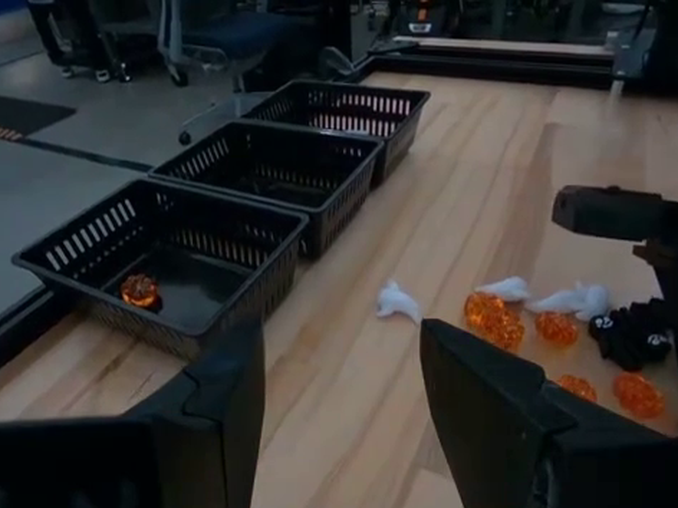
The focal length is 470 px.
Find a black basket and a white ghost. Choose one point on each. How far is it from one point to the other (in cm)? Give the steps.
Black basket: at (200, 238), depth ≈ 35.0 cm
White ghost: at (395, 302), depth ≈ 28.9 cm
Offset in the image plane ≈ 14.4 cm
Depth offset = 35.0 − 28.9 = 6.1 cm
Straight-line distance = √(offset in the image plane² + depth offset²) = √(14.4² + 6.1²) = 15.6 cm
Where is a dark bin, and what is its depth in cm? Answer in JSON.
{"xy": [359, 109], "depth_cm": 47.1}
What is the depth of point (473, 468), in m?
0.082
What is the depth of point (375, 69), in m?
0.647
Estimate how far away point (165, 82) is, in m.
3.440
